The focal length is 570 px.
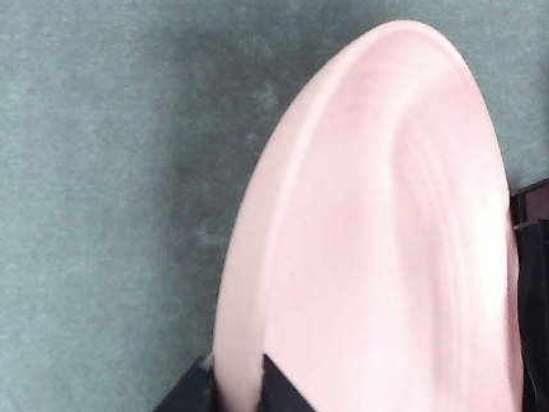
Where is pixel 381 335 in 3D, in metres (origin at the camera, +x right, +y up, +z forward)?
(0.038, -0.047, 0.209)

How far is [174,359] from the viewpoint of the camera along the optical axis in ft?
0.864

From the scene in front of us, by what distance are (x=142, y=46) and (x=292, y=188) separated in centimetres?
19.0

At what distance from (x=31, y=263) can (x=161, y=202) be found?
68 millimetres

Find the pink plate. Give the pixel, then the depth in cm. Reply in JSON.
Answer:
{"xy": [391, 287], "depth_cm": 21.9}

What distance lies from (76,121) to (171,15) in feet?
0.235

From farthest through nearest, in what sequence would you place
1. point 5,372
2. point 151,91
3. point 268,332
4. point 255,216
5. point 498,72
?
point 498,72 > point 151,91 > point 5,372 > point 268,332 > point 255,216

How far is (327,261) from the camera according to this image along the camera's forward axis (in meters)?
0.182

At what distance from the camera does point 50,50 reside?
0.283 metres

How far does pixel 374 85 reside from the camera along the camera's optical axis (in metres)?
0.202

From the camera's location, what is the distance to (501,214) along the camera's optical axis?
0.806ft

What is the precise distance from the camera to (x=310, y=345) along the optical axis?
0.171 metres

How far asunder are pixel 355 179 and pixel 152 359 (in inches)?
5.22

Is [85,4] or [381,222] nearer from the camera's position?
[381,222]

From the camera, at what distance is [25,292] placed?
0.262 m

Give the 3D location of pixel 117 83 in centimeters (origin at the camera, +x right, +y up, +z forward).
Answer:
(-7.8, 6.1, 28.4)

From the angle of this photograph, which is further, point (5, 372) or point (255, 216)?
point (5, 372)

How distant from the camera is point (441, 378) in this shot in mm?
244
